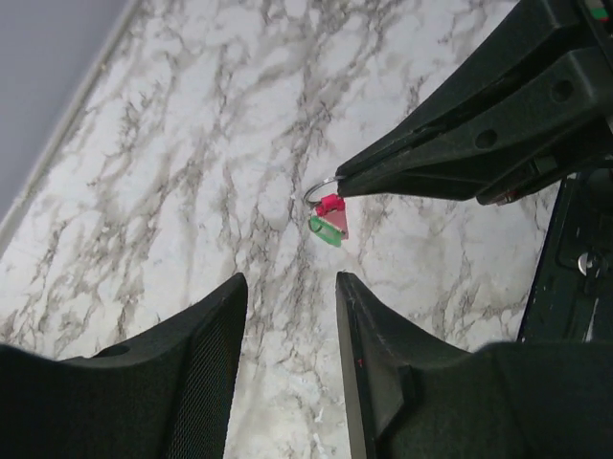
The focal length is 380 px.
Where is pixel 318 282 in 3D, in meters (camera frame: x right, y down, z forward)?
(0.011, 0.060, 0.473)

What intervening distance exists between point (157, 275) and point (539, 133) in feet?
1.580

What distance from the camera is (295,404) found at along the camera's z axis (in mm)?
441

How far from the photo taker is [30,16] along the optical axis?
1.750 ft

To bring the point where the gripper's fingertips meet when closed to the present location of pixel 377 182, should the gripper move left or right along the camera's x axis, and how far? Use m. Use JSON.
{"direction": "right", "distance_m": 0.044}

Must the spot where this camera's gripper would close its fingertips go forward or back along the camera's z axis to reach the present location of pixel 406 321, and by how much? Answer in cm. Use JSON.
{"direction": "back", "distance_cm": 5.5}

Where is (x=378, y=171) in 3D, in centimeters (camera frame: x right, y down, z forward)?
(3.6, -3.3, 19.5)

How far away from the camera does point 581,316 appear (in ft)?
1.353

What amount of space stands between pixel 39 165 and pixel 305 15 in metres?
0.486

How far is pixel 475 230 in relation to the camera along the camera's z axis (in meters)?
0.458

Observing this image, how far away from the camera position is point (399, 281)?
457 millimetres

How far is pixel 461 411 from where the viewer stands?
38 millimetres

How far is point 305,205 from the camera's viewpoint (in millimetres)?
503

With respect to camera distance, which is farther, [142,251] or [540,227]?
[142,251]

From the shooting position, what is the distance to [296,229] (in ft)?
1.627

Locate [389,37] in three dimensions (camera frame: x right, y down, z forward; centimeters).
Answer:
(11.7, -29.0, 54.8)

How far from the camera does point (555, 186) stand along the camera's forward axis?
17.93 inches

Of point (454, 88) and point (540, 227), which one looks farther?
point (540, 227)

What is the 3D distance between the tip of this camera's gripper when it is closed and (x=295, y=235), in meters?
0.345

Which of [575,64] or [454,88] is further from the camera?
[454,88]

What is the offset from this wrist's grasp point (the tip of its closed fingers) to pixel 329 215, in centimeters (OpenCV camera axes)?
(2.0, -3.0, 8.6)

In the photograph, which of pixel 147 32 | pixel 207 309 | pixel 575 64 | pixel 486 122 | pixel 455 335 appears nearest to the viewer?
pixel 207 309

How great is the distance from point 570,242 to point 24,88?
2.542ft

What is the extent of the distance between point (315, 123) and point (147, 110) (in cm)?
27.3

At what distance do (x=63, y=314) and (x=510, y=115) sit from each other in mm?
586

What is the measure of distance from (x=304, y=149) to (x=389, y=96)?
0.463 ft

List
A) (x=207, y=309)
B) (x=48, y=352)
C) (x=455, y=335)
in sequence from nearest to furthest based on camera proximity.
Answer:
(x=207, y=309), (x=455, y=335), (x=48, y=352)
